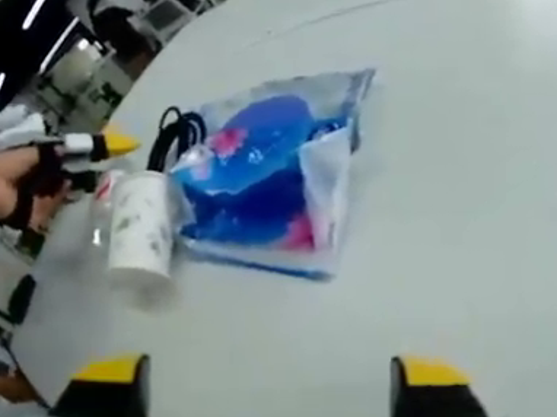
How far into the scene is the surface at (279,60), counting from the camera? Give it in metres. Maybe 0.370 m.
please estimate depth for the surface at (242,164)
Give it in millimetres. I'd say 232 mm.
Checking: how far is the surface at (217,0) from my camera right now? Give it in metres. It's about 3.211 m away.
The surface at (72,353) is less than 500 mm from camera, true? yes
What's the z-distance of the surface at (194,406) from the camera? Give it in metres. I'd say 0.165 m.
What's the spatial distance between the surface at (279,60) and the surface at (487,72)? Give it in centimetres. 26.0 cm or so.
